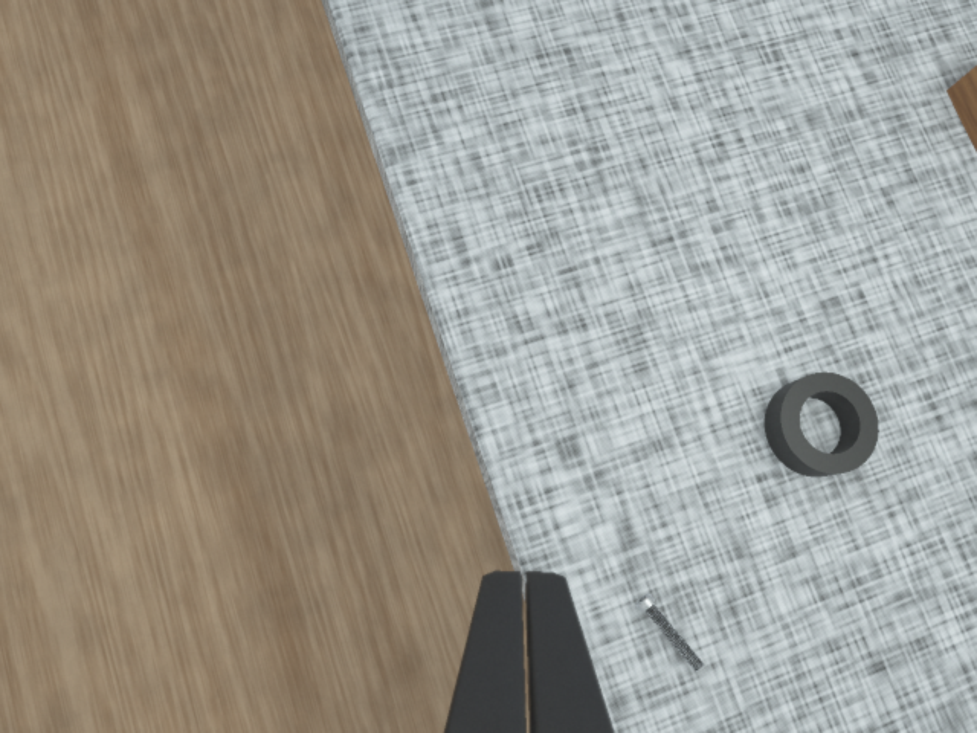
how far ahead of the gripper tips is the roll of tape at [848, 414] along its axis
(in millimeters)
266 millimeters
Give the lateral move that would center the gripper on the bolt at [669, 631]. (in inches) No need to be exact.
3 inches to the right
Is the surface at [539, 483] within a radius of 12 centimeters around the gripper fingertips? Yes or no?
no
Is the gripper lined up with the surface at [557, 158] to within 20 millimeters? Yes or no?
no
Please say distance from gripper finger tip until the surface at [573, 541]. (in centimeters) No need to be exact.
29 centimeters
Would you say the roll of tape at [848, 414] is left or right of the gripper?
right
